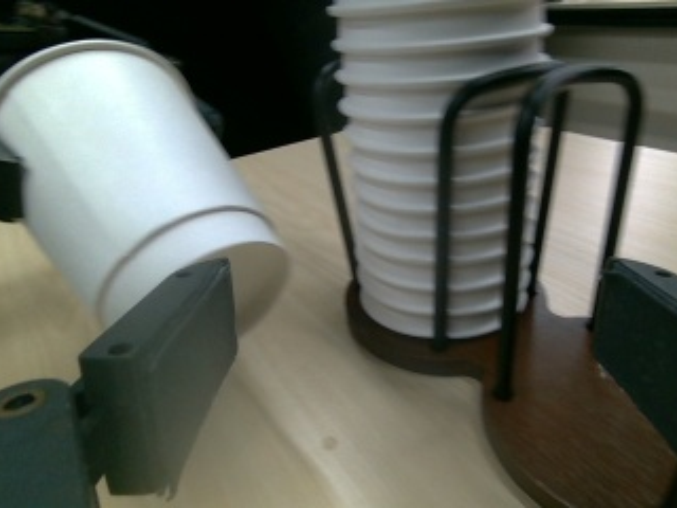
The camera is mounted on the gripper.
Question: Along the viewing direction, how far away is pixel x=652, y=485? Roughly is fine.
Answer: ~14 centimeters

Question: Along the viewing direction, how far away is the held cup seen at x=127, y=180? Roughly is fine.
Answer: ~14 centimeters

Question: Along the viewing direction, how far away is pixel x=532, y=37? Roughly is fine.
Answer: ~16 centimeters

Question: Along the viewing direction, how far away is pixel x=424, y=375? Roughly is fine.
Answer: ~21 centimeters

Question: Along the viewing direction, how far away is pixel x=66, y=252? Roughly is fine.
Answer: ~15 centimeters

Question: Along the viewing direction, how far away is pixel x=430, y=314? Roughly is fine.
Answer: ~20 centimeters

